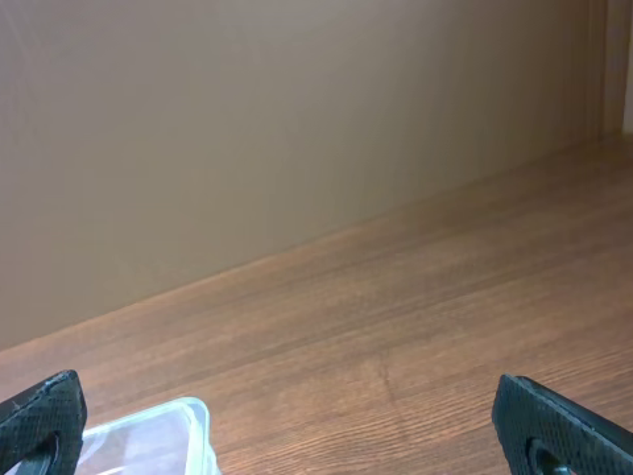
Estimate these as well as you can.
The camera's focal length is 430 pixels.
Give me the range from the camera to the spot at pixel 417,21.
Approximately 0.551 metres.
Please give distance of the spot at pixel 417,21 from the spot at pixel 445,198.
Approximately 0.247 metres.
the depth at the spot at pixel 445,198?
Approximately 0.645 metres.
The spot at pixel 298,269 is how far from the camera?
Approximately 0.577 metres.
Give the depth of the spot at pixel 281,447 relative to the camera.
Approximately 0.324 metres.
